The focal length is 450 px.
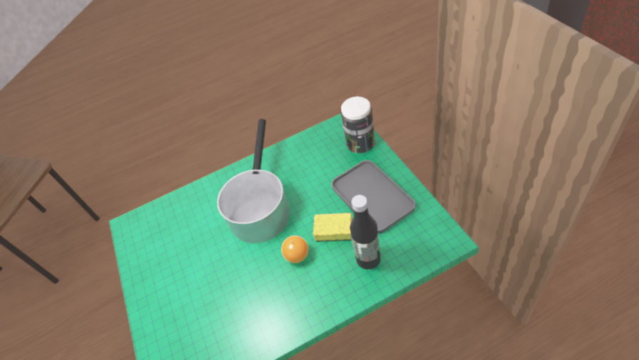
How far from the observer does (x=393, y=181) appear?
46.58 inches

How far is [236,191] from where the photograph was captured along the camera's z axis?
1.208m

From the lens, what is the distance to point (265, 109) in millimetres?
2829

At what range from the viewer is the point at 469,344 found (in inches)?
68.38

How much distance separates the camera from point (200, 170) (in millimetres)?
2582

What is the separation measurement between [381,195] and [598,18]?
118.1cm

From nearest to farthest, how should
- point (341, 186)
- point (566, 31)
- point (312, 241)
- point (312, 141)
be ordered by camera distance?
point (566, 31) < point (312, 241) < point (341, 186) < point (312, 141)

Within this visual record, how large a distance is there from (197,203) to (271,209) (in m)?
0.226

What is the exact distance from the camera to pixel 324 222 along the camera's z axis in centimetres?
111.2

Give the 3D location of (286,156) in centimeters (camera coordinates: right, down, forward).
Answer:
(-9.9, -7.1, 132.8)

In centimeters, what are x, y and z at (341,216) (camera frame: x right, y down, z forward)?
(5.6, 9.2, 111.4)

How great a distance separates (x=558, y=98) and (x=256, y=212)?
79.6 centimetres

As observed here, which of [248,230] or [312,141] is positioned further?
[312,141]

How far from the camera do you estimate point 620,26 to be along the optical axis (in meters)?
1.700

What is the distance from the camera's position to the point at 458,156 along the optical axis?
1.608 m

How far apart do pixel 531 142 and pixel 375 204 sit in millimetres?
457

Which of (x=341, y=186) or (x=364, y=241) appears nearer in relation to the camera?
(x=364, y=241)

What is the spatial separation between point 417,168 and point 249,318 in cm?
152.0

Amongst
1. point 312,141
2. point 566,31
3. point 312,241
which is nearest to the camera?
point 566,31

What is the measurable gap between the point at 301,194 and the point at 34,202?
2.008 meters

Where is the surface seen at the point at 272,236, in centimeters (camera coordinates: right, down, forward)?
(-12.1, 14.5, 114.4)

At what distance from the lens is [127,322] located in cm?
204.0
